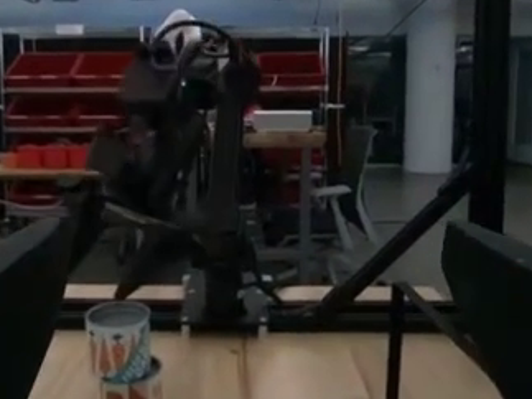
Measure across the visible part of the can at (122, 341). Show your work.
True size ~ 5.8 cm
Endpoints: (90, 343), (149, 341)
Size in pixels = sqrt((149 - 90)**2 + (343 - 341)**2) = 59 px
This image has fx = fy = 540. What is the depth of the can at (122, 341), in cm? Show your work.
Distance from the camera = focal length * true size / size in pixels = 540 * 5.8 / 59 = 53.1 cm
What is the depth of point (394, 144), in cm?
523.7
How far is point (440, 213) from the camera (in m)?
0.733
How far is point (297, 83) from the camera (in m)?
3.553
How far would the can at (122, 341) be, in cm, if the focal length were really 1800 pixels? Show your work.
Distance from the camera = focal length * true size / size in pixels = 1800 * 5.8 / 59 = 176.9 cm
